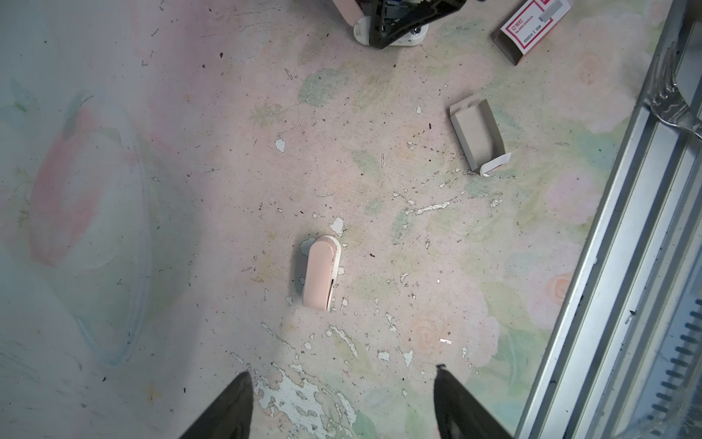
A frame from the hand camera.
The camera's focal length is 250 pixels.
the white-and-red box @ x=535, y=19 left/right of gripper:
right
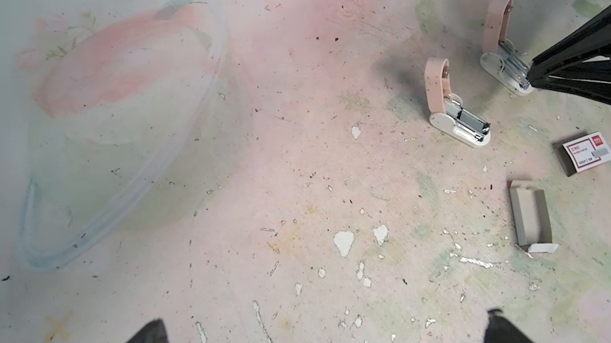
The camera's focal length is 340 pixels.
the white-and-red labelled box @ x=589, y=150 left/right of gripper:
right
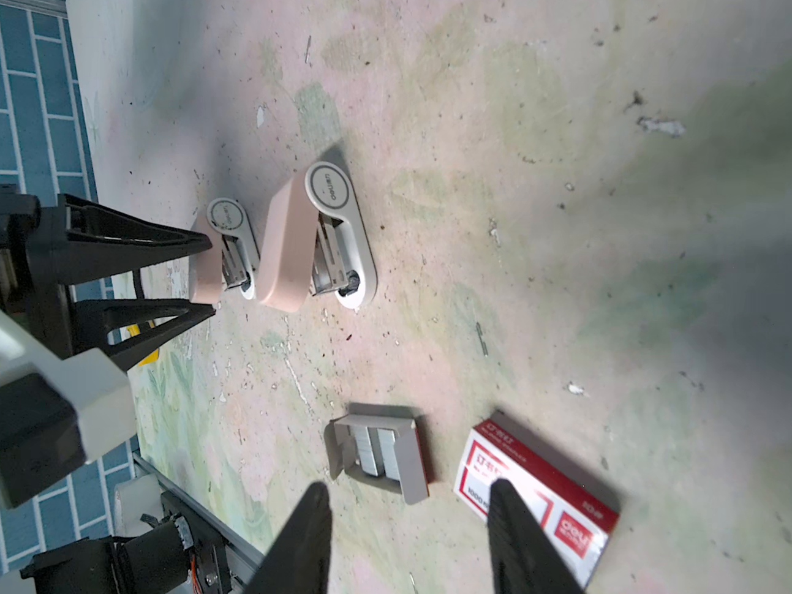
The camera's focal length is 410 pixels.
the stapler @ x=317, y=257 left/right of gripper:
left
